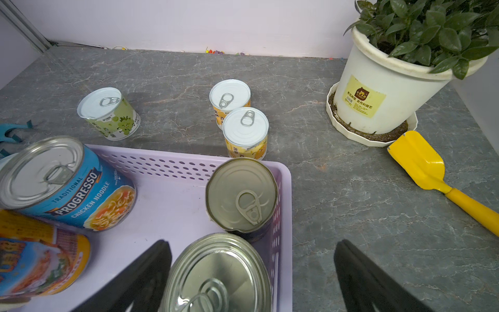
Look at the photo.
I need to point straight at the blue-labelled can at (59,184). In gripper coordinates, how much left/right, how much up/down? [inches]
Move 8.0 inches to the left and 0.9 inches down.
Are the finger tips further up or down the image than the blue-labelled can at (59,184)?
In the image, the finger tips appear further down.
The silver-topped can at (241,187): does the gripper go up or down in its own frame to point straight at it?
To aim directly at the silver-topped can at (241,187), the end effector must shift, in its own frame, down.
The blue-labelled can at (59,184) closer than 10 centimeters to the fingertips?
No.
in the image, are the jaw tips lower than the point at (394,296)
No.
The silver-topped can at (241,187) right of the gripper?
No.
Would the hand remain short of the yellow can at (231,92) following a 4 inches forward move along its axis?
Yes.
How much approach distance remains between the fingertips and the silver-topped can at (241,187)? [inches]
About 3.3 inches, forward only.
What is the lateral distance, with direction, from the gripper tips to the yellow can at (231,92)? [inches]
Estimate: 1.5 inches to the left.
